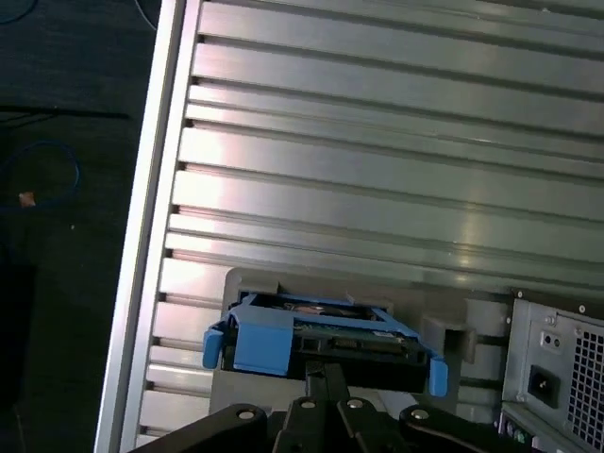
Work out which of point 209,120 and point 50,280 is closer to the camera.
point 209,120
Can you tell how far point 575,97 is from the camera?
349 millimeters
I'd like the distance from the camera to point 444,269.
340 millimeters
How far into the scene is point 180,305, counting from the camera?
333 millimeters
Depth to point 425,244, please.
341 millimeters
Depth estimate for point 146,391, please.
330 millimeters
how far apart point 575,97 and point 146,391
480 millimeters
